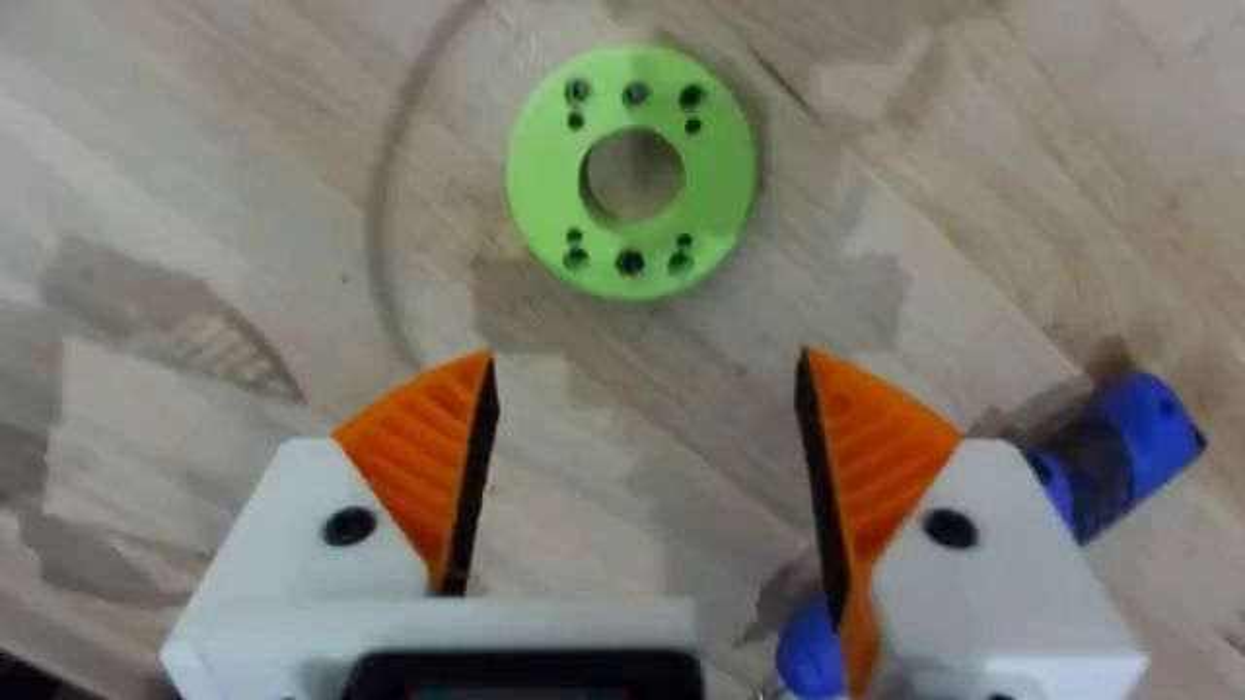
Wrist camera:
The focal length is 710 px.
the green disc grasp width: 3.4 in.
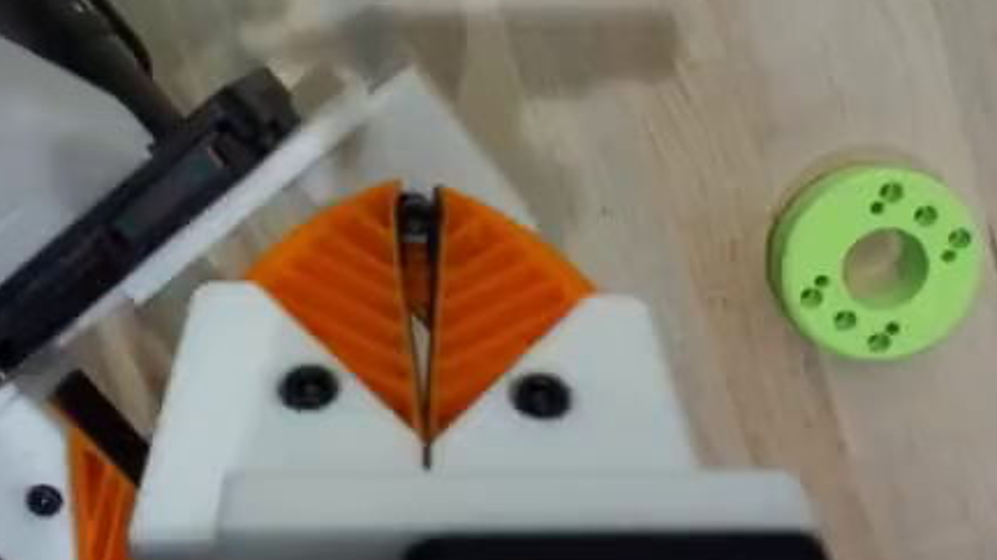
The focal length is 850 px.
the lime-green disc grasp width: 3.5 in.
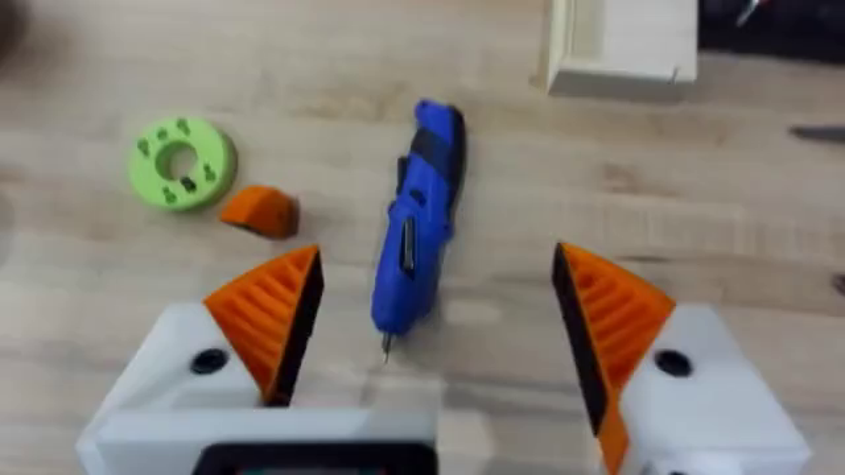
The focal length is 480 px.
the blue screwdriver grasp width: 2.0 in.
